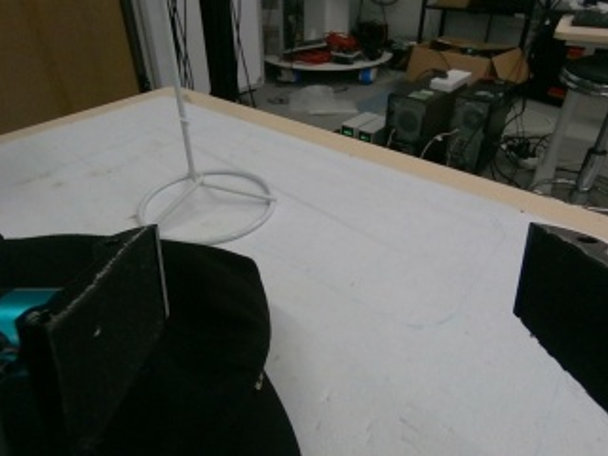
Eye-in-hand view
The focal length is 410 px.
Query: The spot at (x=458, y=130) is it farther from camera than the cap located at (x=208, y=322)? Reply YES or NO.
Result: YES
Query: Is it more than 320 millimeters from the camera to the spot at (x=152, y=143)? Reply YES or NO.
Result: YES
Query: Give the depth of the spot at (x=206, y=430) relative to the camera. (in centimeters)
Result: It's 18.3 centimeters away.
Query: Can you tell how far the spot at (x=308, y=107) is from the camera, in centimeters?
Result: About 248.3 centimeters.
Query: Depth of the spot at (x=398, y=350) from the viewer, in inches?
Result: Roughly 10.8 inches.
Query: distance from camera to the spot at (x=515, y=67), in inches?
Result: Maybe 92.9 inches.
